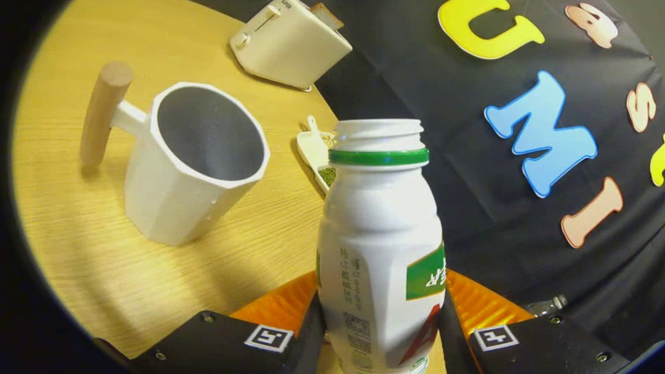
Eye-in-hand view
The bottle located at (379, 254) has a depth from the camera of 0.08 m.
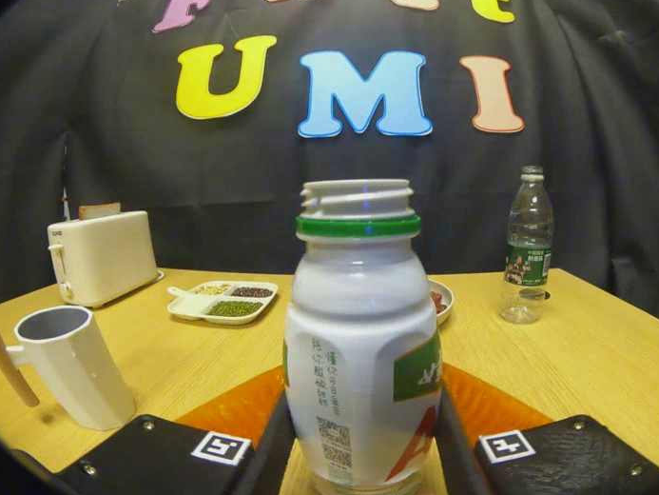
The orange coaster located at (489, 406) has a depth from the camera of 0.09 m.
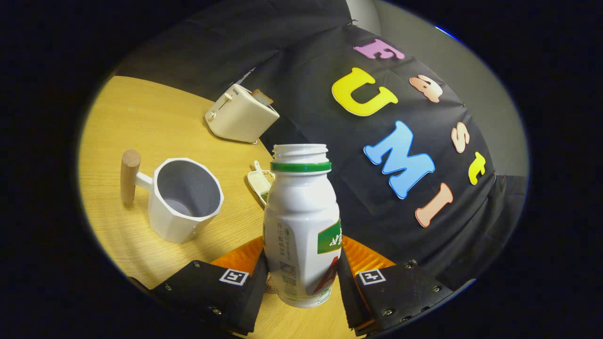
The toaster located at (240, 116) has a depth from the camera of 0.36 m.
